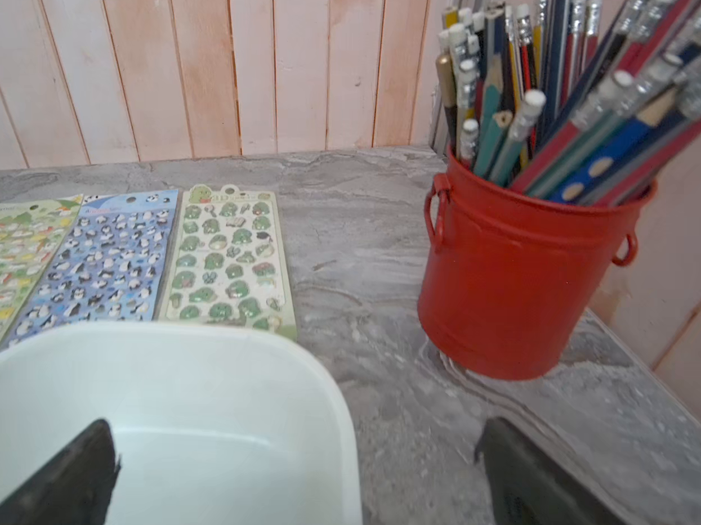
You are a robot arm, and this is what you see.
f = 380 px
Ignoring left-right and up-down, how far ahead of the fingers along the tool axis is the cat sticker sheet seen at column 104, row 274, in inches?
7.8 in
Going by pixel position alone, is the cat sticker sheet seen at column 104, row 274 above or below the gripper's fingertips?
Above
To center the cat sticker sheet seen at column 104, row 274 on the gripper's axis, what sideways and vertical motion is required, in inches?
Left by 6.5 in, down by 3.3 in
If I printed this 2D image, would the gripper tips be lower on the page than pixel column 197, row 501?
No
